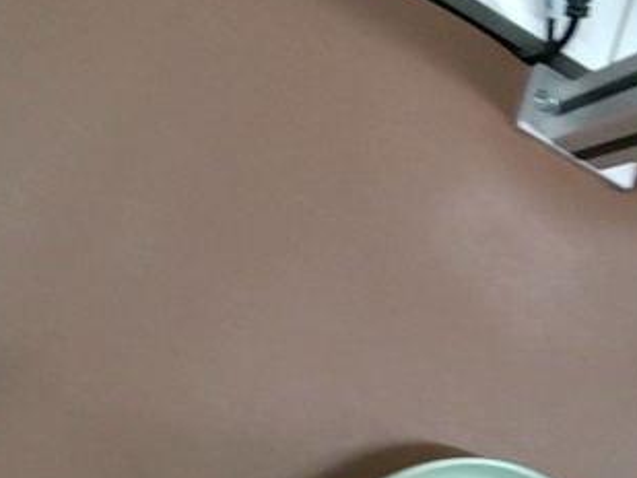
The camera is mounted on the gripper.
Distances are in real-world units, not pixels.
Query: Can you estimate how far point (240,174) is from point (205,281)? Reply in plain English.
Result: Around 0.052 m.
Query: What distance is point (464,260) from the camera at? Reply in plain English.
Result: Point (464,260) sits about 0.408 m away.
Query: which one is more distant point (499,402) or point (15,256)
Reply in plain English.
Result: Point (499,402) is the more distant one.
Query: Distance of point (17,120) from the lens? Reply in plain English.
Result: 0.341 m from the camera.
